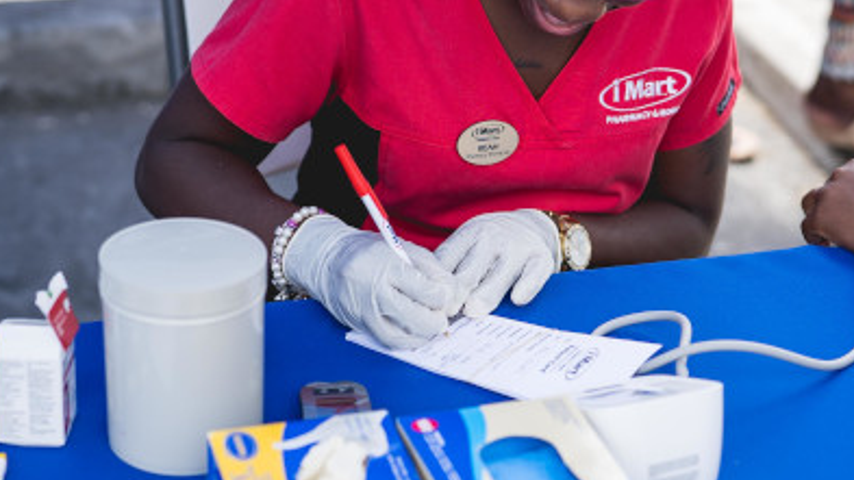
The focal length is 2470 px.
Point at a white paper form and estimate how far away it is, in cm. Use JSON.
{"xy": [522, 357], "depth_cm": 180.9}
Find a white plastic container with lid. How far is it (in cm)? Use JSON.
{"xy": [181, 339], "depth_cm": 163.5}
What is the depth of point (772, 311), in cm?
191.0
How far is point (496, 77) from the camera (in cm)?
205.7
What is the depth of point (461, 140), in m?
2.076
